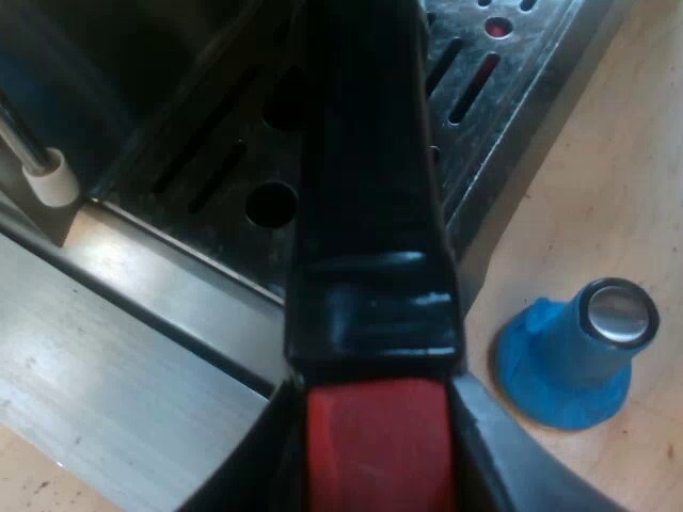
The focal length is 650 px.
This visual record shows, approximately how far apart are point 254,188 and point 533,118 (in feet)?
0.356

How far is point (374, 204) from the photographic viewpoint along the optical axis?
103 millimetres

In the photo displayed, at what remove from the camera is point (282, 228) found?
23.0cm

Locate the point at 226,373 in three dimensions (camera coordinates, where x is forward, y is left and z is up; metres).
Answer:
(0.220, 0.042, -0.034)

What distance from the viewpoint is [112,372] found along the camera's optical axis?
0.718ft

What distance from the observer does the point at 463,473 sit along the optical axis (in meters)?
0.093

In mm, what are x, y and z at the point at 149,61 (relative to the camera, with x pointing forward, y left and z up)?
(233, 71, 76)

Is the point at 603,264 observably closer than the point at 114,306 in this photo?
No

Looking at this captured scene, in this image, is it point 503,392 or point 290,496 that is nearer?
point 290,496

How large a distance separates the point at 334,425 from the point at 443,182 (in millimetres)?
159

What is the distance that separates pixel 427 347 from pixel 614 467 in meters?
0.193

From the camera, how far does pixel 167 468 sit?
0.676 feet

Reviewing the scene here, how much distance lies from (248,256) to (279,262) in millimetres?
11

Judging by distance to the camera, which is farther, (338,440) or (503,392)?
(503,392)

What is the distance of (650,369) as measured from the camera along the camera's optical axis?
263mm

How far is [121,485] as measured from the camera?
20.5 centimetres

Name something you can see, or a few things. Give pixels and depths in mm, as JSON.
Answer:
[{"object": "blue tamper", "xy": [571, 357], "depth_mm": 215}]

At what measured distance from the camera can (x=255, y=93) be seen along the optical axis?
253 mm
